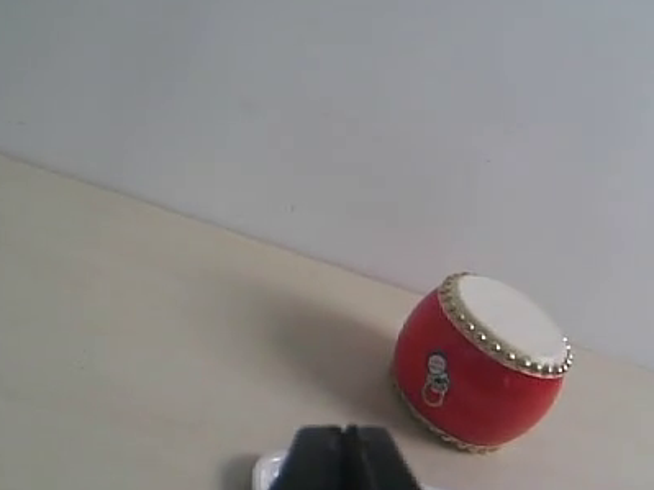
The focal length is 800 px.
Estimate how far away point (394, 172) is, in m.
0.76
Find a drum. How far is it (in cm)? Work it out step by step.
Pixel: (482, 364)
Edge pixels: (414, 310), (542, 417)
Apparent size = √((542 - 414)² + (417 - 310)²) = 167 px
Actual size ≈ 13.3 cm
Depth = focal length · actual size / apparent size = 800 · 13.3 / 167 = 63.7 cm
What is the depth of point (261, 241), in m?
0.79
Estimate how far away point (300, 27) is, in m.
0.67
